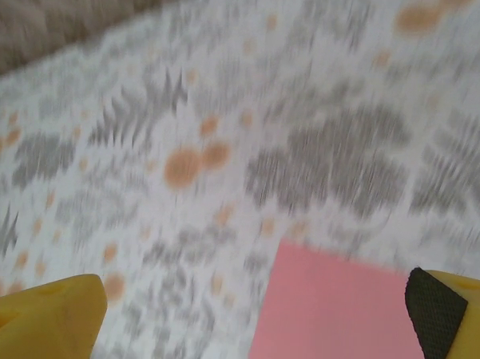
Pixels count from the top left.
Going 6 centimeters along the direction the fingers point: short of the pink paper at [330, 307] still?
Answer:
yes
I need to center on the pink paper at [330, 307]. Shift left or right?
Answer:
right
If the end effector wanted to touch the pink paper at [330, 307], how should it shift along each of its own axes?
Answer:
right: 5.9 centimeters; down: 13.1 centimeters; forward: 10.4 centimeters
